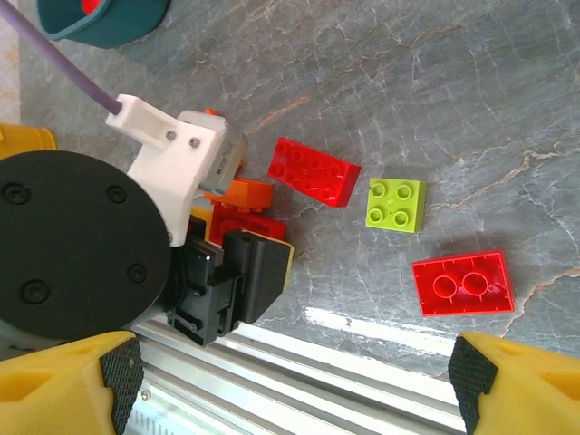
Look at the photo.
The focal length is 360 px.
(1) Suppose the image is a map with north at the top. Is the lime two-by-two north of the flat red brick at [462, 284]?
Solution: Yes.
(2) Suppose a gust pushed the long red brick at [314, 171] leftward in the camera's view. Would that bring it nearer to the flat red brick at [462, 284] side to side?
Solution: No.
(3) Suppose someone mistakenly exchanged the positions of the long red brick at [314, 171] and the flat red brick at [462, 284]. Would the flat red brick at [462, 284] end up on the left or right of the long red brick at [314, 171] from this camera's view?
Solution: Left.
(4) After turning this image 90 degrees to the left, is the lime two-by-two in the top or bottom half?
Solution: Top.
